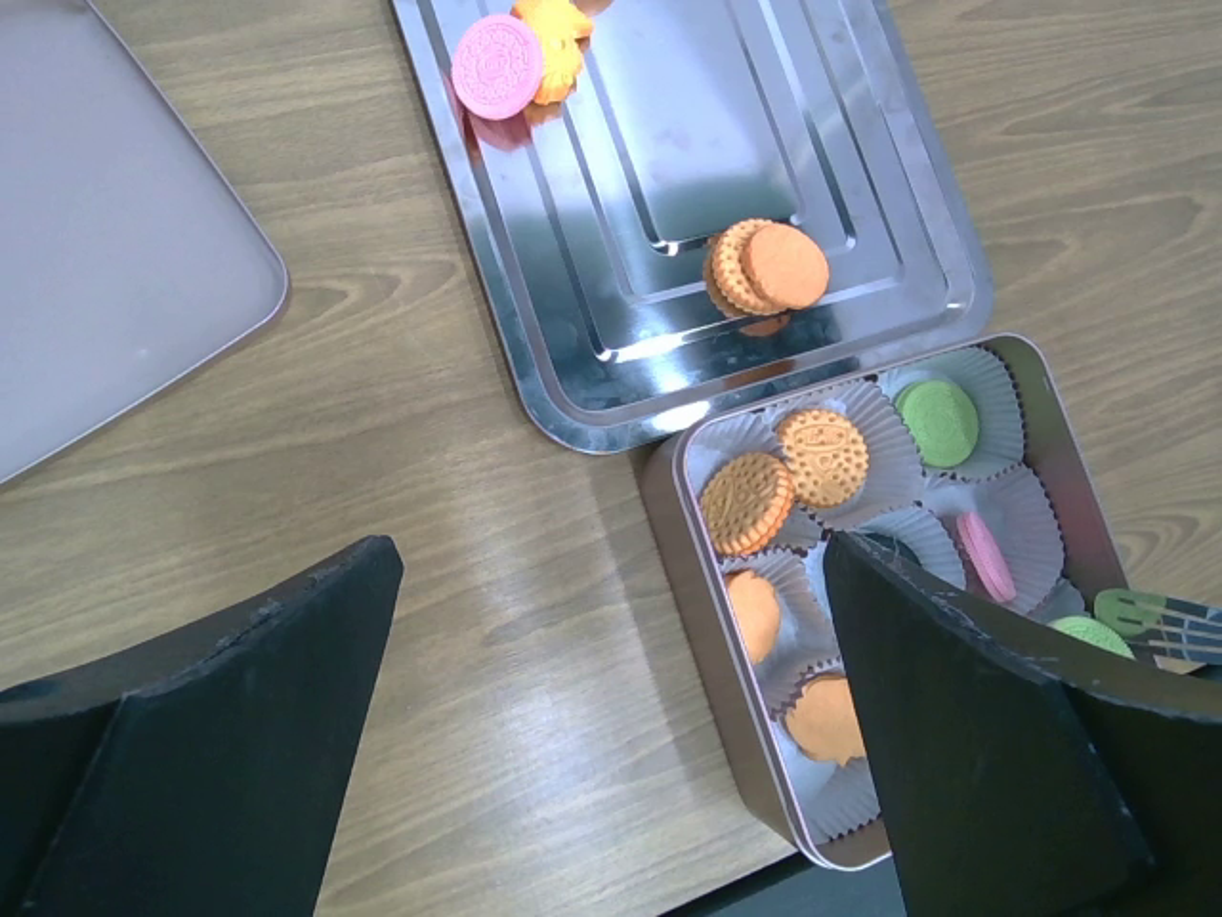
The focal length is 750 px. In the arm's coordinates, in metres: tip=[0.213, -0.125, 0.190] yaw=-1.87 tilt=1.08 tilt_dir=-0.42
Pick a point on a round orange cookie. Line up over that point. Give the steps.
Round orange cookie: pixel (749, 495)
Spot straight below the gripper: (524, 580)
Offset right in the picture ≈ 0.093 m
Offset up in the picture ≈ 0.035 m
Picture right, in the arm's axes = (cos(yaw), sin(yaw)) = (cos(-1.87), sin(-1.87)) = (-0.295, -0.956)
Picture up, in the arm's axes = (-sin(yaw), cos(yaw)) = (0.956, -0.295)
Move = offset right × picture right + offset up × picture up = 0.093 × (-0.295, -0.956) + 0.035 × (0.956, -0.295) = (0.006, -0.099) m
Goal = tip + move = (0.213, -0.125) + (0.006, -0.099) = (0.219, -0.224) m
Length of the move = √(0.006² + (-0.099)²) = 0.099 m
Lined up to begin with (within 0.02 m)? 0.099 ≥ 0.02, so no
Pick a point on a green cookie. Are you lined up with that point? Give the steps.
Green cookie: pixel (940, 415)
Spot straight below the gripper: (524, 580)
Offset right in the picture ≈ 0.207 m
Offset up in the picture ≈ 0.082 m
Picture right, in the arm's axes = (cos(yaw), sin(yaw)) = (cos(-1.87), sin(-1.87)) = (-0.295, -0.956)
Picture up, in the arm's axes = (-sin(yaw), cos(yaw)) = (0.956, -0.295)
Move = offset right × picture right + offset up × picture up = 0.207 × (-0.295, -0.956) + 0.082 × (0.956, -0.295) = (0.017, -0.222) m
Goal = tip + move = (0.213, -0.125) + (0.017, -0.222) = (0.230, -0.347) m
Length of the move = √(0.017² + (-0.222)²) = 0.223 m
Lined up (within 0.02 m)? 0.223 ≥ 0.02, so no
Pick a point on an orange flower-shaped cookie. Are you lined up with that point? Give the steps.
Orange flower-shaped cookie: pixel (566, 33)
Spot straight below the gripper: (524, 580)
Offset right in the picture ≈ 0.014 m
Offset up in the picture ≈ 0.257 m
Picture right, in the arm's axes = (cos(yaw), sin(yaw)) = (cos(-1.87), sin(-1.87)) = (-0.295, -0.956)
Picture up, in the arm's axes = (-sin(yaw), cos(yaw)) = (0.956, -0.295)
Move = offset right × picture right + offset up × picture up = 0.014 × (-0.295, -0.956) + 0.257 × (0.956, -0.295) = (0.242, -0.089) m
Goal = tip + move = (0.213, -0.125) + (0.242, -0.089) = (0.455, -0.214) m
Length of the move = √(0.242² + (-0.089)²) = 0.258 m
Lined up (within 0.02 m)? 0.258 ≥ 0.02, so no
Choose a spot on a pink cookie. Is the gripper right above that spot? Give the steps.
Pink cookie: pixel (499, 56)
Spot straight below the gripper: (524, 580)
Offset right in the picture ≈ -0.018 m
Offset up in the picture ≈ 0.237 m
Picture right, in the arm's axes = (cos(yaw), sin(yaw)) = (cos(-1.87), sin(-1.87)) = (-0.295, -0.956)
Picture up, in the arm's axes = (-sin(yaw), cos(yaw)) = (0.956, -0.295)
Move = offset right × picture right + offset up × picture up = -0.018 × (-0.295, -0.956) + 0.237 × (0.956, -0.295) = (0.232, -0.053) m
Goal = tip + move = (0.213, -0.125) + (0.232, -0.053) = (0.445, -0.178) m
Length of the move = √(0.232² + (-0.053)²) = 0.238 m
Lined up (within 0.02 m)? 0.238 ≥ 0.02, so no
